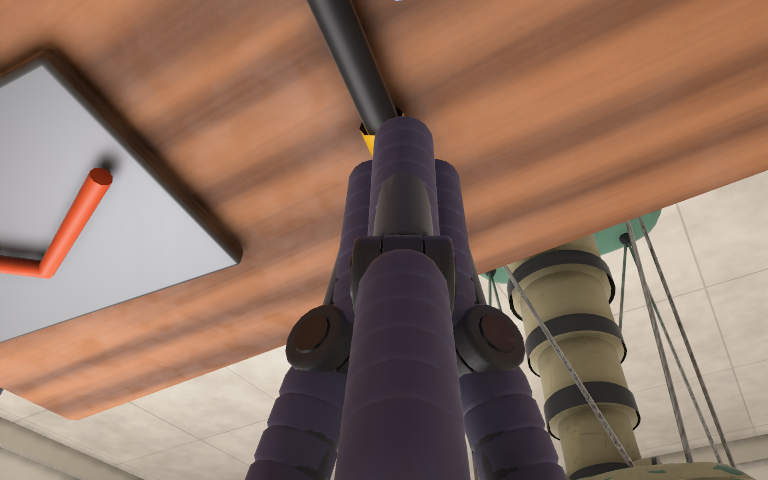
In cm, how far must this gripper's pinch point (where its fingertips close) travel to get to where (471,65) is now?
16.6

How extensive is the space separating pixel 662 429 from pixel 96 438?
2.341 metres

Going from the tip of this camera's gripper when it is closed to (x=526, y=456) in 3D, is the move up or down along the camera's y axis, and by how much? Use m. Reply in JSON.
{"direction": "down", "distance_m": 0.046}

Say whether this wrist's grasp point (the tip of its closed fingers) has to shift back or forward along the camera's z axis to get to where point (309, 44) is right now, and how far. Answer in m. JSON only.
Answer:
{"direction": "forward", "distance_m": 0.137}

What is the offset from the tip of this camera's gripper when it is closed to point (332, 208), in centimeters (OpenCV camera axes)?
(-3.6, -0.8, 21.4)

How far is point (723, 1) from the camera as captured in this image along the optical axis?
25.1 cm

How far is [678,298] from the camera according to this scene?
1.653 meters

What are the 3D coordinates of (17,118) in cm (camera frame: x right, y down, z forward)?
(-18.6, -6.2, 28.7)

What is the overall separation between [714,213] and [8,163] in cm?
150.7

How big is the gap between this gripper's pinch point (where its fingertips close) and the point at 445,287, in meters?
0.053

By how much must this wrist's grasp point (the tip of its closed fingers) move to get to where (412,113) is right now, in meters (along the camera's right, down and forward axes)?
(0.010, -0.055, 0.164)

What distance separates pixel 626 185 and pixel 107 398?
47.8 cm

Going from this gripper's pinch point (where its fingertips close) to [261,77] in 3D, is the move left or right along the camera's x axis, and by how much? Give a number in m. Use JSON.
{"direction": "left", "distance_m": 0.066}

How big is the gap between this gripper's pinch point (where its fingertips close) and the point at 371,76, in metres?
0.148

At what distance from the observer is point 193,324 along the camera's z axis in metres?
0.437

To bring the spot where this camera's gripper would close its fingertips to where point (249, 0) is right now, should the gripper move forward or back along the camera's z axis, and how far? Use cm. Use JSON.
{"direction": "forward", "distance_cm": 12.3}

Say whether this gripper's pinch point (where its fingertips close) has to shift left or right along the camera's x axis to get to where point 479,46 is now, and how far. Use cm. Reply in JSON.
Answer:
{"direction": "right", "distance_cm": 4.1}

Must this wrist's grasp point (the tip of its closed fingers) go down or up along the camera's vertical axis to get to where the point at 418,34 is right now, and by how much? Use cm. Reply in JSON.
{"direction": "up", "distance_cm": 8.5}

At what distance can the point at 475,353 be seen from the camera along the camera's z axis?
0.328 feet

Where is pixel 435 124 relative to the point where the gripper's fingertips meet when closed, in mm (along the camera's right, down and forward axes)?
(23, -50, 168)
